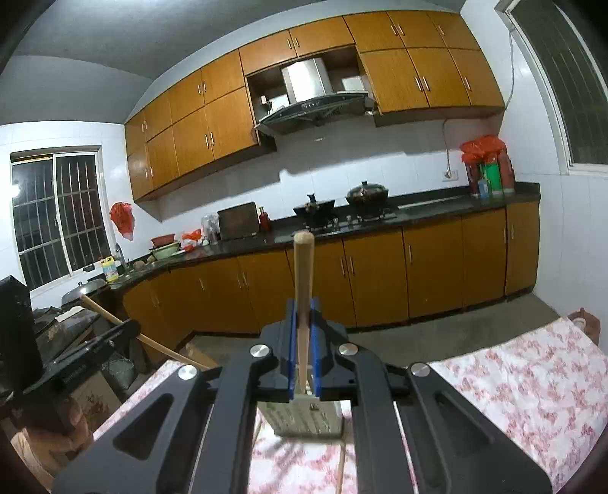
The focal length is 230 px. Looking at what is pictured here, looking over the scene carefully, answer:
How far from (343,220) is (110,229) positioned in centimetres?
224.7

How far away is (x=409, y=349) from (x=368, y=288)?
0.491 metres

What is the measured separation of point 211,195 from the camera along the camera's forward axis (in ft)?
7.310

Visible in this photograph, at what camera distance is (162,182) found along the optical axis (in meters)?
1.907

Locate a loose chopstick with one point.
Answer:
(341, 471)

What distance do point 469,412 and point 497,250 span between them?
1.730 metres

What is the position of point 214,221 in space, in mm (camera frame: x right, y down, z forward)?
(-874, -260, 2187)

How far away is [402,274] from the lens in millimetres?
1411

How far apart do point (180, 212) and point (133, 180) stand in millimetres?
704

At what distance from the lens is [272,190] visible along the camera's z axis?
206.4 cm

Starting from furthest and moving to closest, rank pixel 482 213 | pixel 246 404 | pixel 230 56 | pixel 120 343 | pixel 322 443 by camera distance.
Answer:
pixel 230 56
pixel 482 213
pixel 322 443
pixel 120 343
pixel 246 404

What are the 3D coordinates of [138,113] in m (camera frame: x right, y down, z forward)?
(-1.822, -1.491, 1.781)

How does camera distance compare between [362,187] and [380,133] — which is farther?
[380,133]

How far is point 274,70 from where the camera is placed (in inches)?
58.39

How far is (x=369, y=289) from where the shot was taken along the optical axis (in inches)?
58.64

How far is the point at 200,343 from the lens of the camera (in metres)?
1.875

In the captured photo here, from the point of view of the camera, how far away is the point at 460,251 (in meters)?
1.271

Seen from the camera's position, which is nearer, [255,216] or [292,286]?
[292,286]
